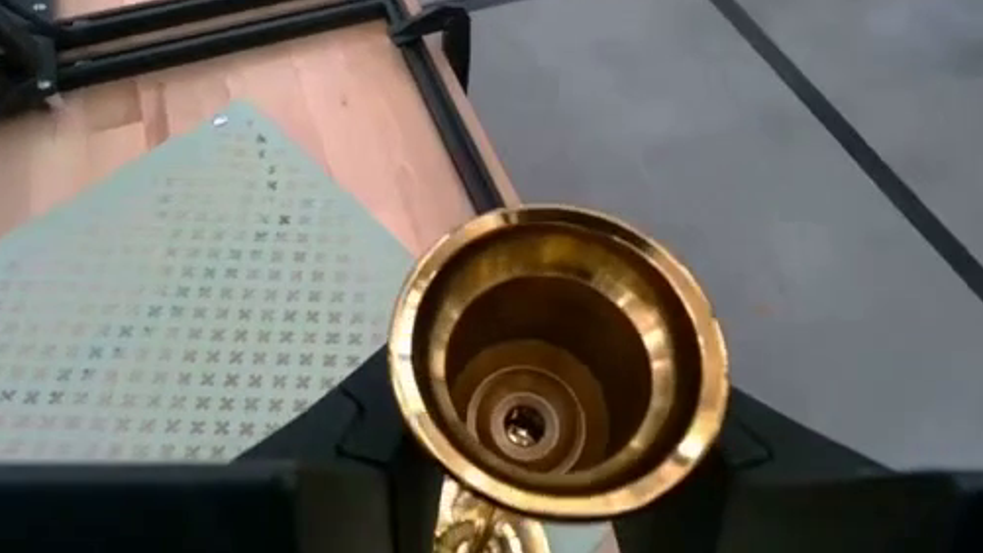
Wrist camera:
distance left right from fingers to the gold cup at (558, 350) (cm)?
right 0.4
